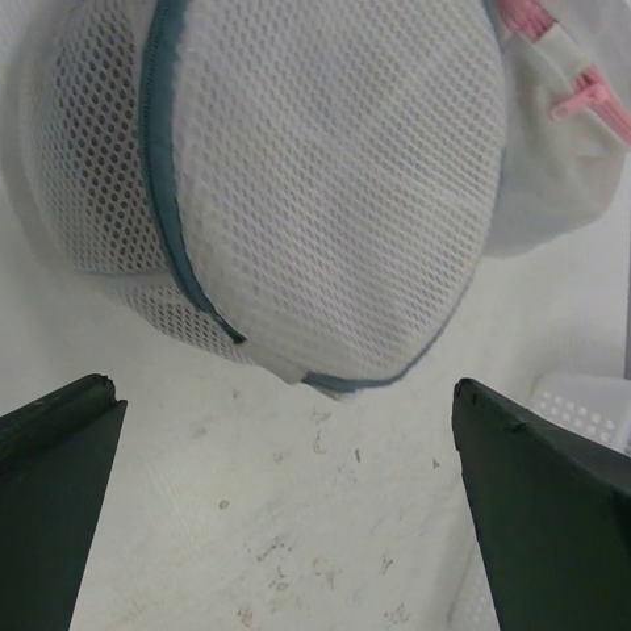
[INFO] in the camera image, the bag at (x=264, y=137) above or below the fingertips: above
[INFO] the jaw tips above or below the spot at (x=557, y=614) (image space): above
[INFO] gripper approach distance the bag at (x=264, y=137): 6.1 cm
